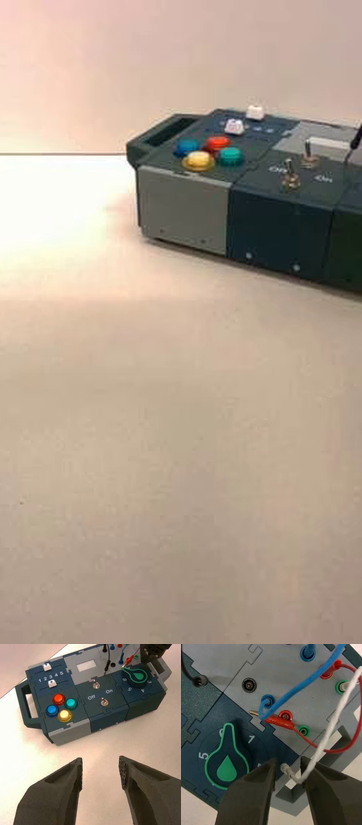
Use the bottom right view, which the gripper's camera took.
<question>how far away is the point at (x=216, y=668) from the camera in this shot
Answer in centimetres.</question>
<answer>15cm</answer>
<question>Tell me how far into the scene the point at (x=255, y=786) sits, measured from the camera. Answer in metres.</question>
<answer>0.08m</answer>
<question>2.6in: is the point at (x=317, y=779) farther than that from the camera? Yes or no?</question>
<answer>yes</answer>
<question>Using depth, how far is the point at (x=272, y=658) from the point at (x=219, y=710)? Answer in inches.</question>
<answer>3in</answer>
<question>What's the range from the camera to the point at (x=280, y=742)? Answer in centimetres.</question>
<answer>16cm</answer>
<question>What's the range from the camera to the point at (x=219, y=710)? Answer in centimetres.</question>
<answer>16cm</answer>
